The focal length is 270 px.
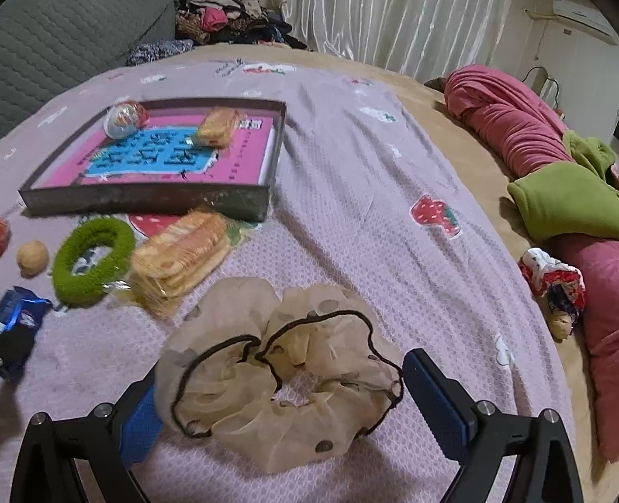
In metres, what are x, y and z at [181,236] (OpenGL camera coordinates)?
(-0.082, 0.011, -0.158)

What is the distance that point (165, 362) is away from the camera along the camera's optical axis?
7.9 centimetres

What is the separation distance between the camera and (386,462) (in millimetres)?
104

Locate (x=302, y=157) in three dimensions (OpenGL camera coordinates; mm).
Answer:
(-8, 108, -296)

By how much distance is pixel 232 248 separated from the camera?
0.190 meters

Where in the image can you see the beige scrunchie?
[276, 375]

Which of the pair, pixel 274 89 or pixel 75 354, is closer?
pixel 75 354

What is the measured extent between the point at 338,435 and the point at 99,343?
0.141 metres

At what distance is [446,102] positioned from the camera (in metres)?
0.702

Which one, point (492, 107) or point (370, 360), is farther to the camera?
point (492, 107)

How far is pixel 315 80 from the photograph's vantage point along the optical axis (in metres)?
0.562

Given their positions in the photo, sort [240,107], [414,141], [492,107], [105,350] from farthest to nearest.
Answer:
[492,107]
[414,141]
[240,107]
[105,350]

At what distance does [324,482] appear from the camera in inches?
3.74

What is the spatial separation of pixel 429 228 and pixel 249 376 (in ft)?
0.716

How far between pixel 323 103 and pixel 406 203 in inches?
11.06

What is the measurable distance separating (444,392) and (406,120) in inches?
21.31

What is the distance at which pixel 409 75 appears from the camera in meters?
2.115

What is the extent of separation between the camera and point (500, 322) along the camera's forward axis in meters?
0.184
